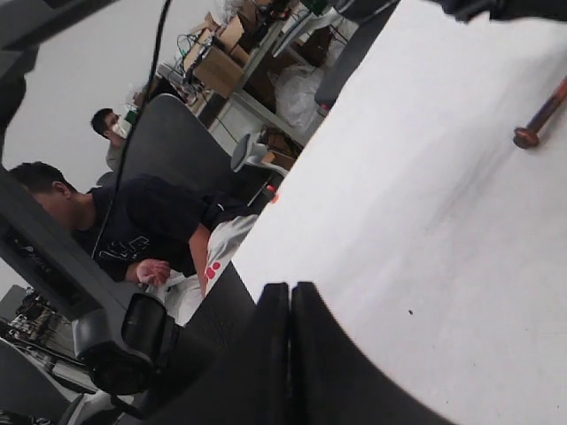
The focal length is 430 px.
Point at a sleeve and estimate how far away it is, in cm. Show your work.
Location: (162, 208)
Edges: (127, 195), (199, 223)
Size in the image = sqrt((199 - 127)^2 + (223 - 195)^2) = 77 px
Physical size: about 23.7 cm
Depth = focal length * physical size / size in the image = 430 * 23.7 / 77 = 132.4 cm
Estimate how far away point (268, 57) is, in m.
2.34
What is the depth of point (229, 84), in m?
2.14
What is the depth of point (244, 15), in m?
2.25
